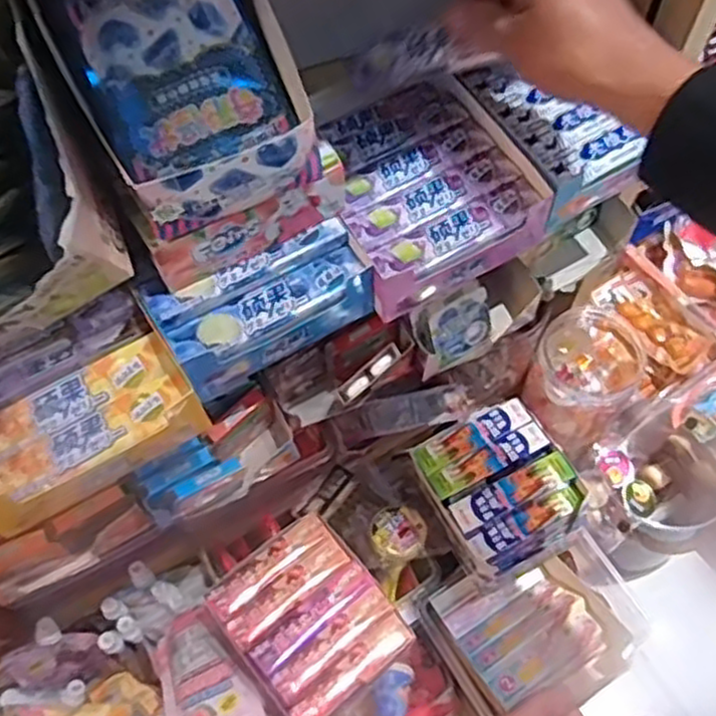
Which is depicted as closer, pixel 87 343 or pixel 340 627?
pixel 87 343

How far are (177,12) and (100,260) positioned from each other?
5.49 inches

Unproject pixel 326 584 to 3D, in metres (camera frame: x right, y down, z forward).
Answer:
(-0.027, 0.211, 0.702)

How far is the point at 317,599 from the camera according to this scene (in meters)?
0.697

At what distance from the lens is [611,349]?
2.975ft

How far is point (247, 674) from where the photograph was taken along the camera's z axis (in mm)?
693

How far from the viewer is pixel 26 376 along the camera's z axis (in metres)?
0.464

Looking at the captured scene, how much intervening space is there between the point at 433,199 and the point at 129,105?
0.193 metres

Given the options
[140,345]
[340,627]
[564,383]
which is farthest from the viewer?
[564,383]

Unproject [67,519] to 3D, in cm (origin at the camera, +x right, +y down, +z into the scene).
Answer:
(-19.2, 10.9, 52.0)

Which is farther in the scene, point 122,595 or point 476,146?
point 122,595

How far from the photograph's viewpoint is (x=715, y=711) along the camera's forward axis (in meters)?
0.870

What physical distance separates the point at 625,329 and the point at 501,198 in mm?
478

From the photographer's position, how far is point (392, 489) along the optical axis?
2.633ft

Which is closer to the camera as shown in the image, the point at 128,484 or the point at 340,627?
the point at 128,484

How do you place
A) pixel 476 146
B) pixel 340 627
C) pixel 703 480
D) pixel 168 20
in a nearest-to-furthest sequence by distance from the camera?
pixel 168 20 → pixel 476 146 → pixel 340 627 → pixel 703 480

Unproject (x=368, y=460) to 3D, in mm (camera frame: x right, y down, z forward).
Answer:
(13, 109, 801)

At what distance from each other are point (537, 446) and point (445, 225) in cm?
32.1

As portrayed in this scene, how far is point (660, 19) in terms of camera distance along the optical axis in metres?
0.512

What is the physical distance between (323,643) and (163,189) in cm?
45.3

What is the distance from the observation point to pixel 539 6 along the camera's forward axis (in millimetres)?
399

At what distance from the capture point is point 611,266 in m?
0.984

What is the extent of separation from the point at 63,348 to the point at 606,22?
360mm
